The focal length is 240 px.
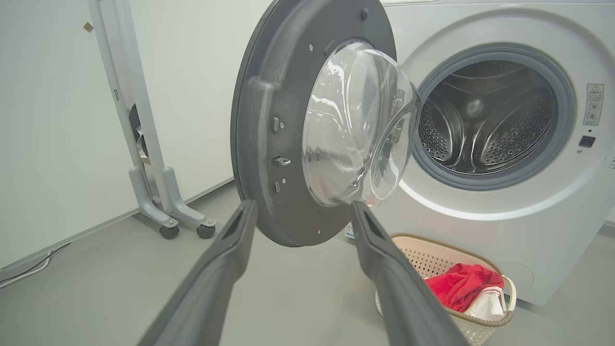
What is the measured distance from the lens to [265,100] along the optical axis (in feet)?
0.814

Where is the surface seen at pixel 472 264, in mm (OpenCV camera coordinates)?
(413, 239, 582)

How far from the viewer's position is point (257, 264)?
2.312 feet

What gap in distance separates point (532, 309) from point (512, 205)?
307mm

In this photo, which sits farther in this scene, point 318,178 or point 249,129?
point 318,178

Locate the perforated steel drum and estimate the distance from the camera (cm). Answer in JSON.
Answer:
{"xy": [485, 119], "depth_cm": 75.2}

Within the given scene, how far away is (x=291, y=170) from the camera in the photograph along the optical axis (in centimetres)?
30.9

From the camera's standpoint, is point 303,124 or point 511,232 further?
point 511,232

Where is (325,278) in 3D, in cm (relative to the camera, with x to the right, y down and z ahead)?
(5.4, 30.9, 66.4)

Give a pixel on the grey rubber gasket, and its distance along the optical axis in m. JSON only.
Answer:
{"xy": [565, 130], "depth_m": 0.437}

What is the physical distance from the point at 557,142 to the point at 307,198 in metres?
0.517

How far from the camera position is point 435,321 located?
5.3 centimetres

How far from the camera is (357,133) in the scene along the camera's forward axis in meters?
0.339

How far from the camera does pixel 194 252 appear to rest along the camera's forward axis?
736 millimetres

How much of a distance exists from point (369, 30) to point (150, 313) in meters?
0.750

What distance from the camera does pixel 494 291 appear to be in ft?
1.546

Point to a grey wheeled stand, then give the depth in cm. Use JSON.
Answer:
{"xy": [142, 191], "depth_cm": 92.3}

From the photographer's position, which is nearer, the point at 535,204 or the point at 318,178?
the point at 318,178

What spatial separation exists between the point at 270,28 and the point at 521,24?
48.2 cm

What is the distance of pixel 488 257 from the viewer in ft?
1.927
